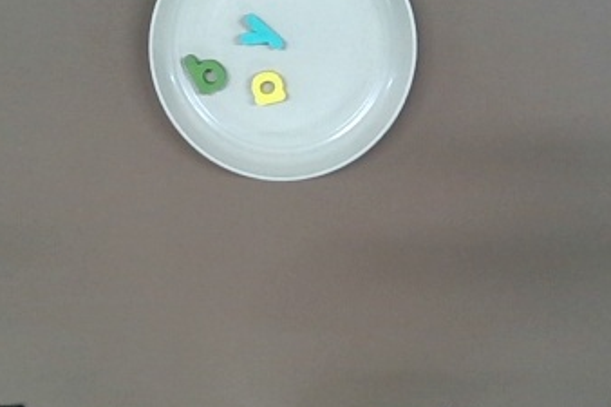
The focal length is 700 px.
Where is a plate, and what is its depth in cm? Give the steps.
Location: (284, 46)
Endpoints: (150, 57), (414, 35)
Size in the image = √((414 − 150)² + (57 − 35)²) = 265 px
Physical size ≈ 19.7 cm
Distance from the camera = focal length × physical size ÷ size in the image = 700 × 19.7 ÷ 265 = 52.0 cm
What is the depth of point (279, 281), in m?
0.597
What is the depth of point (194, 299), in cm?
60.1
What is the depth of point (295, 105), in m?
0.550
